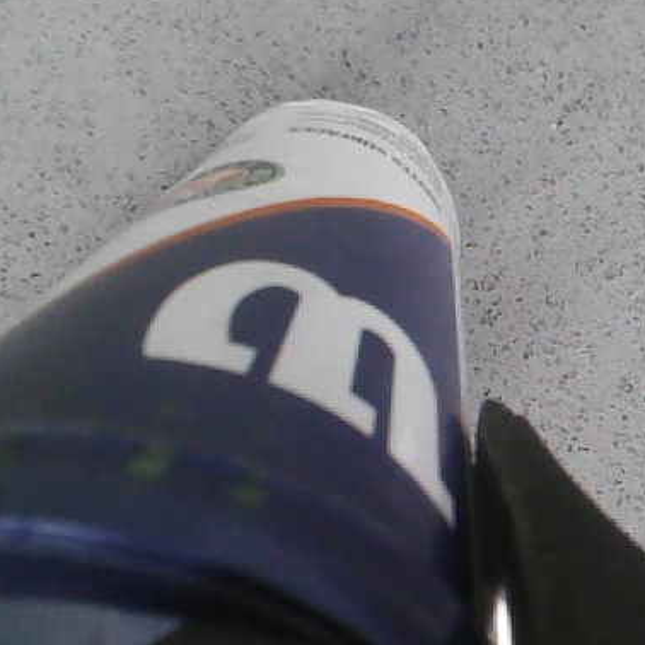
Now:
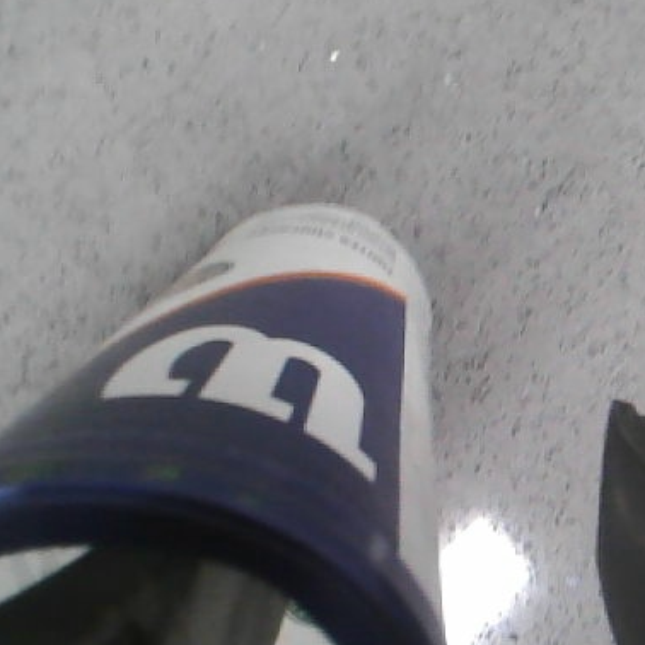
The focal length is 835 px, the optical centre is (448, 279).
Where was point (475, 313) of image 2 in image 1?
[485, 233]
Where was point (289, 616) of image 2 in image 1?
hidden
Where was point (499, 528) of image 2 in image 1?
hidden
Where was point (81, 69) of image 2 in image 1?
out of view
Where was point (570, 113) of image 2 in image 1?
[590, 21]
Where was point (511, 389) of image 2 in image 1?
[523, 314]
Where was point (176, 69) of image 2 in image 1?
out of view
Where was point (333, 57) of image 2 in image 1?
out of view
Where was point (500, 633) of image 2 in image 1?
hidden
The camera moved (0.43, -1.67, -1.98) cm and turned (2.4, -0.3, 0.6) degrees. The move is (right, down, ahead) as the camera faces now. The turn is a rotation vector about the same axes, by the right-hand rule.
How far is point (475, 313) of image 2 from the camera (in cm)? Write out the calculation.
Match in image 1: (485, 233)
Lens distortion: small
Corrected for the turn = (485, 233) rotated by (-2.4, 0.3, -0.6) degrees = (489, 268)
Parallax in y = 268 - 313 = -45 px
Pixels from centre = 268 - 279 = -11 px
Depth = (focal length * move down - pixels from centre * move ahead) / parallax = (835 * (-1.67) - (-11) * (-1.98)) / (-45) = (-1394.45 - 21.78) / (-45) = -1416.23 / (-45) = 31.5 cm
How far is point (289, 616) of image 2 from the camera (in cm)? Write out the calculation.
Match in image 1: hidden, so can't triangulate
Depth by eye ~ 12.6 cm
